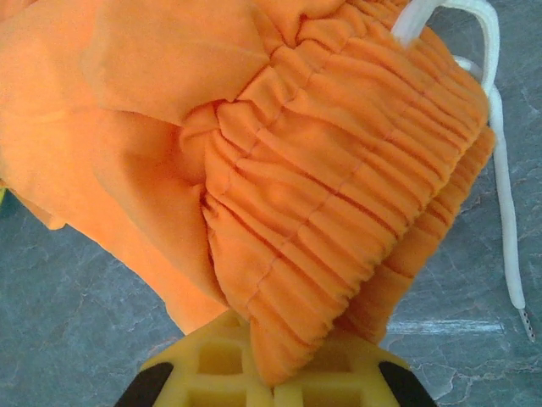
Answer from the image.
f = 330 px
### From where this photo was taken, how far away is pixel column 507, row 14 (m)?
I'd say 0.152 m.

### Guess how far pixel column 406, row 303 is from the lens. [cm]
The depth is 19.7 cm.

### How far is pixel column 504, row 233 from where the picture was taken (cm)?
Approximately 16.7 cm.

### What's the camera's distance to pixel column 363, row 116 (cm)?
Around 6.5 cm.

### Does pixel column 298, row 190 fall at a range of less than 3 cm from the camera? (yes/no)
no

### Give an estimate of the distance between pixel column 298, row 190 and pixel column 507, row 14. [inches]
Straight line: 6.2 in.

